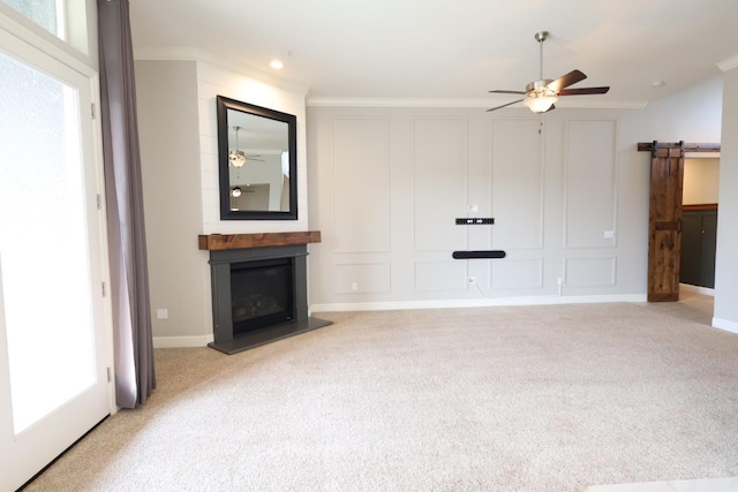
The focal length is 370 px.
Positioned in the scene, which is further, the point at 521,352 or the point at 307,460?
the point at 521,352

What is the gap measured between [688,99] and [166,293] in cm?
748

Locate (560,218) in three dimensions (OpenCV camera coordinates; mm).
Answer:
(2816, -406, 5414)

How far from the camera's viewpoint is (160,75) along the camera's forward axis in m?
3.55

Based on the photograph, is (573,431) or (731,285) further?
(731,285)

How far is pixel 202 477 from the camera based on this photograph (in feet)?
5.96

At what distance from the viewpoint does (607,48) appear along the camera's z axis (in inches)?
144

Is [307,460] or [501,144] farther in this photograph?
[501,144]

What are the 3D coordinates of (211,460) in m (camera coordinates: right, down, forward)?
(-0.83, 1.13, 1.95)

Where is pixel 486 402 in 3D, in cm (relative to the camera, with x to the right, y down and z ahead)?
(81, 108, 254)

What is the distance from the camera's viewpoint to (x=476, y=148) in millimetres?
5266

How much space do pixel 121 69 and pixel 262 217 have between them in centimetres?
196

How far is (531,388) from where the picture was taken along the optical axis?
274 centimetres

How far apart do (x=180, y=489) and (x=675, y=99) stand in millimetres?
7360

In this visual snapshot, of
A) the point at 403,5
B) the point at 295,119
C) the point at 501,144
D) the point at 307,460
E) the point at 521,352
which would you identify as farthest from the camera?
the point at 501,144

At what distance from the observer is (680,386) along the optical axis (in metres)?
2.74

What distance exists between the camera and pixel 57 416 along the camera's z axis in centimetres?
197

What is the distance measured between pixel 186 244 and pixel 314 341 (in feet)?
5.33

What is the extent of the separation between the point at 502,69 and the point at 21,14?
159 inches

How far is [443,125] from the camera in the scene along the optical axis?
522 centimetres

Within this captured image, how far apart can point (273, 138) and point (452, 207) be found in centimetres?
261

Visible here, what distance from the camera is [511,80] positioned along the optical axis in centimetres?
446

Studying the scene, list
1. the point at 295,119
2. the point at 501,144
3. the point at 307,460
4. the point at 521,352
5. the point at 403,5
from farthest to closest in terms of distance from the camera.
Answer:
the point at 501,144 > the point at 295,119 > the point at 521,352 > the point at 403,5 > the point at 307,460
